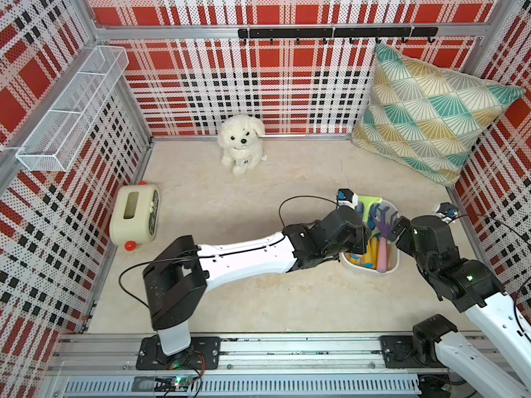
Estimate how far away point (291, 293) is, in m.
0.854
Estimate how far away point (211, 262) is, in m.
0.467
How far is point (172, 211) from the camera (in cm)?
101.5
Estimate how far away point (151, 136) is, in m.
1.285
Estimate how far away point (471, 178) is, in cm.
104.2
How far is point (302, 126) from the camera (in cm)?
128.5
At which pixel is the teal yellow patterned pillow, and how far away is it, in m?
(424, 115), 0.924 m
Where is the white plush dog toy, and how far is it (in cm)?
(239, 138), 99.5 cm
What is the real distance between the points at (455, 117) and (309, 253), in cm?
64.0
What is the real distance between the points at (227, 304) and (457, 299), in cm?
56.6
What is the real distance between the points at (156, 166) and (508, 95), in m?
1.173
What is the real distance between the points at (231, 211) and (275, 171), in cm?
23.3
